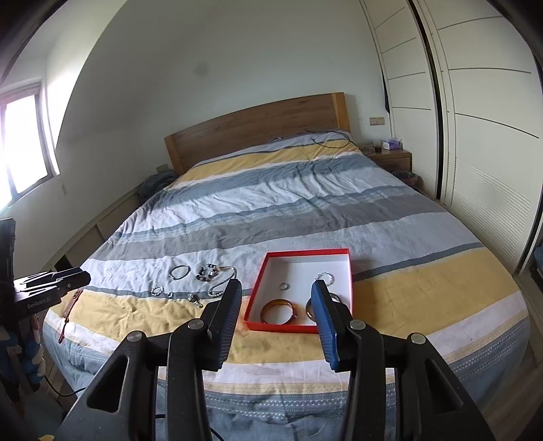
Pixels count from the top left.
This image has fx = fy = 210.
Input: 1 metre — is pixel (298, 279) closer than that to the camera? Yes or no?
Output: Yes.
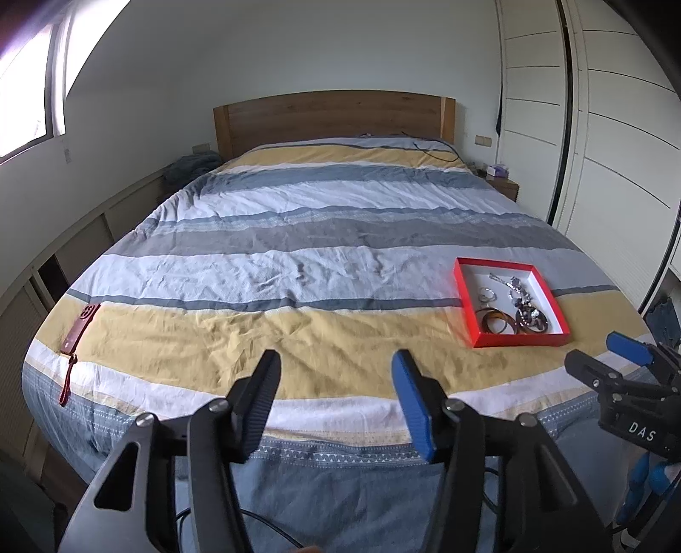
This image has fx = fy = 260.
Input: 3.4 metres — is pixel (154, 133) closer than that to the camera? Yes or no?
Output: Yes.
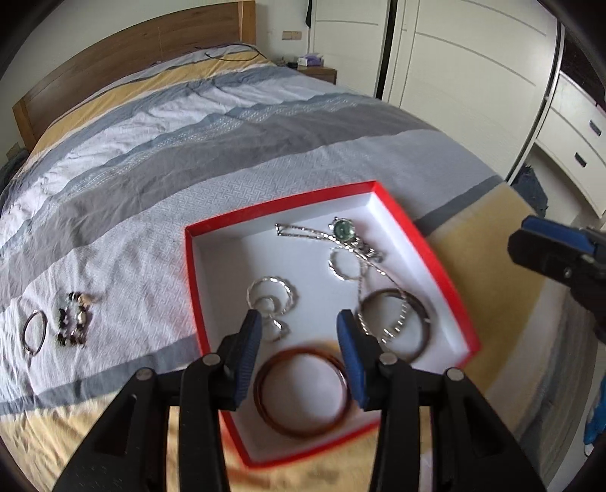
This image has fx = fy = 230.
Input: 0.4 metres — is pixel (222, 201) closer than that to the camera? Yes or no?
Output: Yes.
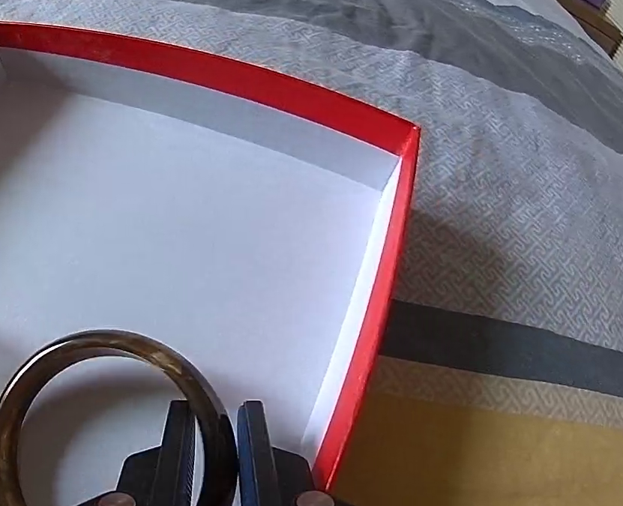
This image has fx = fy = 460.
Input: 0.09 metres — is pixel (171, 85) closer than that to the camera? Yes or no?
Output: No.
